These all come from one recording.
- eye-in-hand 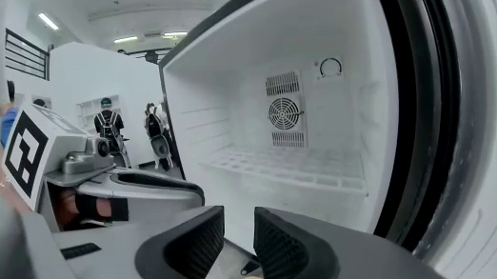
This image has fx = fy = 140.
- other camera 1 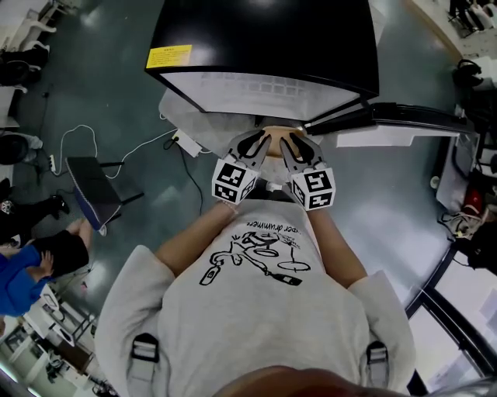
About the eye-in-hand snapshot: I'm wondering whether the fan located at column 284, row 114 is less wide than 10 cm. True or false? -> True.
